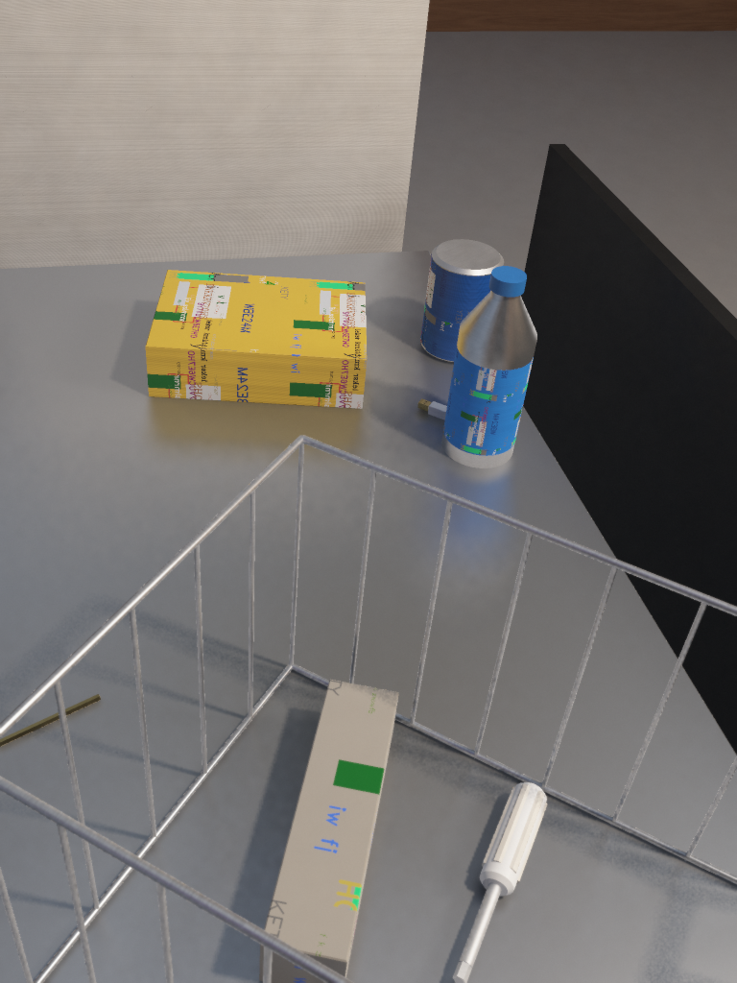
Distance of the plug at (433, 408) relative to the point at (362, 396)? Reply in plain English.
Best guess: 7.0 centimetres.

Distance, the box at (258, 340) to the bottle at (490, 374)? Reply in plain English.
That's roughly 23.5 centimetres.

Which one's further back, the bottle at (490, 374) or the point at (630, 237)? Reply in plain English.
That would be the point at (630, 237).

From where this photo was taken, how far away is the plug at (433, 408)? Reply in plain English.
The depth is 99.7 centimetres.

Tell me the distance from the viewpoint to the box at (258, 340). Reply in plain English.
Maybe 97.6 centimetres.

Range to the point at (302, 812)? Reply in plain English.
It's 60.6 centimetres away.

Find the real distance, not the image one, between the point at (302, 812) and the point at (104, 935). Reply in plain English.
Approximately 13.1 centimetres.

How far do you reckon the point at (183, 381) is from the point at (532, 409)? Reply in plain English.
roughly 55.3 centimetres

